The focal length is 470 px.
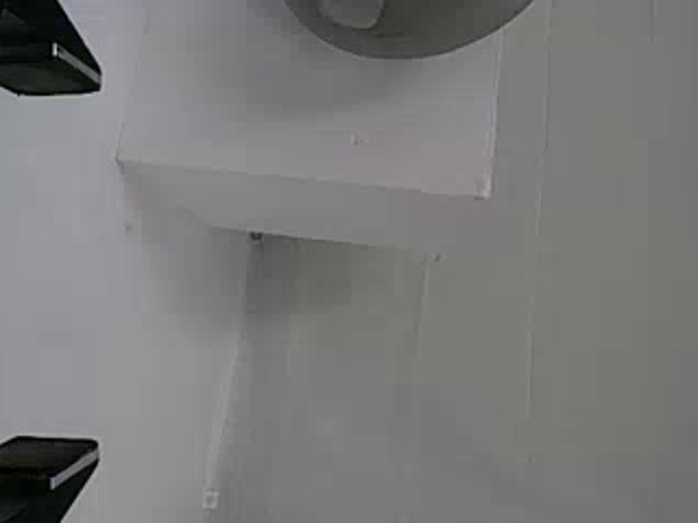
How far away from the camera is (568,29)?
1.15 m

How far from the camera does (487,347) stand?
1014 mm

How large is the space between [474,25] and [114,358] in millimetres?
530

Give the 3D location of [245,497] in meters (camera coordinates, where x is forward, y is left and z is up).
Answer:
(0.963, 0.217, -0.494)

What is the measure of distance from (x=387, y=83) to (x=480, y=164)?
13.1 centimetres

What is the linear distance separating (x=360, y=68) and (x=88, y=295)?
1.250 ft

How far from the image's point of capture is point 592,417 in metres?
0.98

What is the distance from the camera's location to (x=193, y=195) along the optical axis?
602mm

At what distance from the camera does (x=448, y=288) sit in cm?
104.1

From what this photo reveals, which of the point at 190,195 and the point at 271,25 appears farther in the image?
the point at 190,195

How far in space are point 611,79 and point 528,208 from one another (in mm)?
373

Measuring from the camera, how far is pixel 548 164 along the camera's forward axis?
42.72 inches

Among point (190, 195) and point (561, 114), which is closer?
point (190, 195)

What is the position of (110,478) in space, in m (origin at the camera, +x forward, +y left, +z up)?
(0.579, 0.305, -0.277)

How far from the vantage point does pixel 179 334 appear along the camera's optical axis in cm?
73.2

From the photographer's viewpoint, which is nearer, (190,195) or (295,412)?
(190,195)

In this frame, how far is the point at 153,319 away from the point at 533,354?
0.76m

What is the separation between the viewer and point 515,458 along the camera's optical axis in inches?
38.20

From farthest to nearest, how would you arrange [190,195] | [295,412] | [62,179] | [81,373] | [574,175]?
[574,175]
[295,412]
[190,195]
[81,373]
[62,179]

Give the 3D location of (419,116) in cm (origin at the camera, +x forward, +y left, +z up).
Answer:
(49.2, -7.3, 15.0)

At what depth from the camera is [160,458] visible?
0.71 meters

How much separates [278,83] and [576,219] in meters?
0.81

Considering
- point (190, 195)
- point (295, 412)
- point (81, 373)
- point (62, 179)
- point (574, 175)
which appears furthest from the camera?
point (574, 175)
